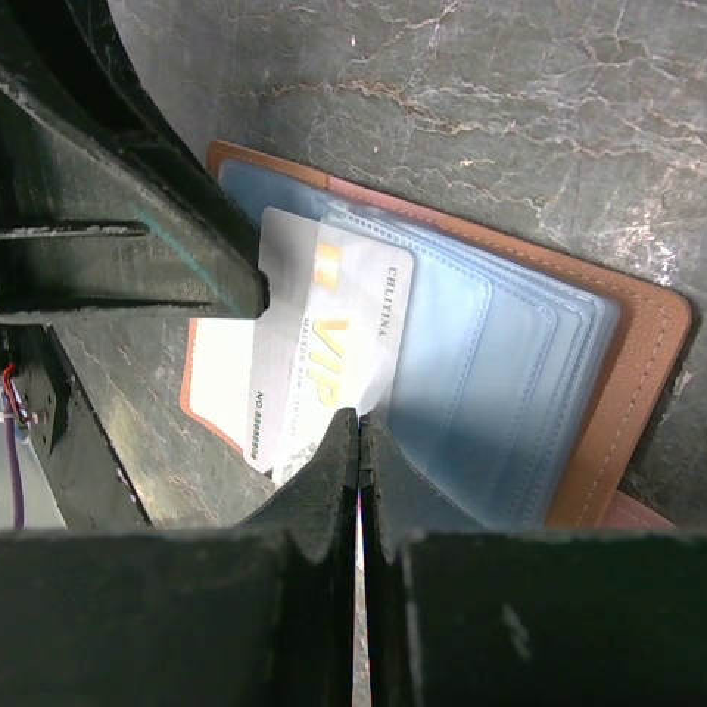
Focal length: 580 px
Teleop check — nudging the hand 3.8 centimetres forward, would it still be short of the white credit card marked VIP located at (324,346)?

No.

